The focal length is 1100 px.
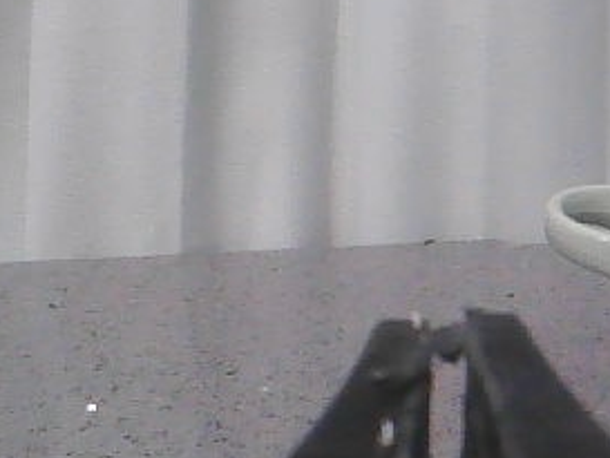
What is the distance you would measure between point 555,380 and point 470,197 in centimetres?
62.2

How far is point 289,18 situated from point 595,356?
29.4cm

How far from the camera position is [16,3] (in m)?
0.69

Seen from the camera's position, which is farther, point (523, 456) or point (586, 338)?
point (586, 338)

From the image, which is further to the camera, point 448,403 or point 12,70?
point 12,70

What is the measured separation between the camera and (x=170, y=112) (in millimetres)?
691

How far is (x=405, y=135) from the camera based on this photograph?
0.70 meters

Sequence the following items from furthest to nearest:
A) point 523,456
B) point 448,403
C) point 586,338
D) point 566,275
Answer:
point 566,275
point 586,338
point 448,403
point 523,456

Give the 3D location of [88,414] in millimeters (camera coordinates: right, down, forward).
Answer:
(-92, 79, 503)

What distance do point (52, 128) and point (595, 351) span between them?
0.35 metres

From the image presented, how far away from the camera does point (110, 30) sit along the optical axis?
0.68m

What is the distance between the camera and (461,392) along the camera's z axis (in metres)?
0.50

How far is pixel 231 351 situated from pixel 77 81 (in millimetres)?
219

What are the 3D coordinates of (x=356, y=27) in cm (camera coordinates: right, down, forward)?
(3.2, -12.8, 69.5)

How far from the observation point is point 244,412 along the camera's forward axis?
1.635 feet

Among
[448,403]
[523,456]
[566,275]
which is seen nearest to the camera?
[523,456]

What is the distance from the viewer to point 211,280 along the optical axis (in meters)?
0.66

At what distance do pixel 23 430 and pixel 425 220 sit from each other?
12.14 inches

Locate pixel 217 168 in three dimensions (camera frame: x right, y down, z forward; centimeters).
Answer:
(-5.5, -3.9, 71.1)

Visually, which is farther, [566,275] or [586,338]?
[566,275]

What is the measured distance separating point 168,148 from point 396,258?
15.7 cm

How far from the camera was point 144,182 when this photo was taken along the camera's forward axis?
2.305 ft

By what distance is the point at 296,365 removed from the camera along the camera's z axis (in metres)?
0.54
